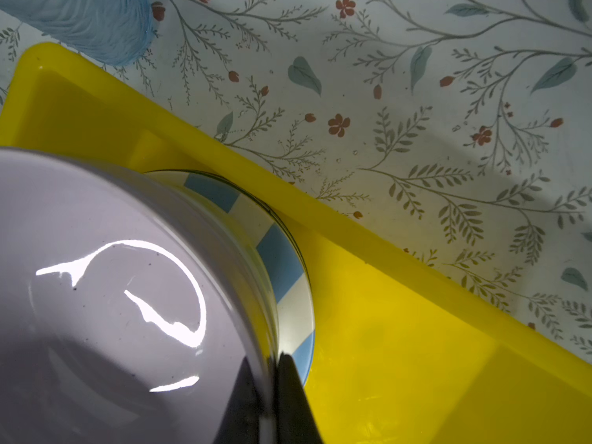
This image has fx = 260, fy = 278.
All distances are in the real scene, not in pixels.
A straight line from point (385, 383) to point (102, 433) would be 20.6cm long.
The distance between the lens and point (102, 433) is 11.5cm.
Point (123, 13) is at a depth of 16.8cm.
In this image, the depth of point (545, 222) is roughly 22.4cm.
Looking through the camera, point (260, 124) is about 21.4cm away.
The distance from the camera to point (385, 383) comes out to 23.5cm.
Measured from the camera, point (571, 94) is 21.3cm away.
